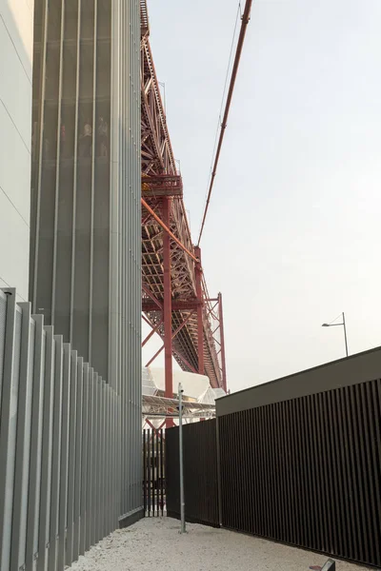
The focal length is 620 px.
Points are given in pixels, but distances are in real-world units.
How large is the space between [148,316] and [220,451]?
139 feet

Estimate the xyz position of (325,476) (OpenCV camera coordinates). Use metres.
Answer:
(2.46, 3.48, 11.35)

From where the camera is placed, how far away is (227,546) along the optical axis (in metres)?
13.4

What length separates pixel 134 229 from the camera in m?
22.0

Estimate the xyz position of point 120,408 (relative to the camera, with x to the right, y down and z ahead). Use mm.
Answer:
(-1975, 3480, 17578)

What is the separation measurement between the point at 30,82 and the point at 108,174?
717 cm

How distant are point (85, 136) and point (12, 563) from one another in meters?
15.5

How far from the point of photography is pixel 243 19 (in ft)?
56.9

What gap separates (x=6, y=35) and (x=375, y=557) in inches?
400

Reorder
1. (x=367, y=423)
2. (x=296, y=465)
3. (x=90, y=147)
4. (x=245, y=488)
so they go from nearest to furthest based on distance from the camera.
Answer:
1. (x=367, y=423)
2. (x=296, y=465)
3. (x=245, y=488)
4. (x=90, y=147)

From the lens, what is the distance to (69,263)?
18.4 m

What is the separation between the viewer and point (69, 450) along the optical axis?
869 centimetres

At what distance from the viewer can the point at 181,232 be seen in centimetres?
4525

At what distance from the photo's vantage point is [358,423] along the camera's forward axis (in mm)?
10328

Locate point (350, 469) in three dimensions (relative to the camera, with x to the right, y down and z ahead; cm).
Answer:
(272, 312, 1055)

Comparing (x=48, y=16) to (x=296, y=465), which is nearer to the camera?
(x=296, y=465)

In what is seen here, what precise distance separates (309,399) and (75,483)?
4902 mm

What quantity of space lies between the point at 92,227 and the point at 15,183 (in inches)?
307

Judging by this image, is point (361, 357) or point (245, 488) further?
point (245, 488)

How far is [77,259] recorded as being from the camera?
1844 cm

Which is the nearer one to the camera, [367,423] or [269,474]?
[367,423]

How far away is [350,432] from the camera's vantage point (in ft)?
34.7

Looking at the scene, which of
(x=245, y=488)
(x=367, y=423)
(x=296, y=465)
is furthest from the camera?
(x=245, y=488)
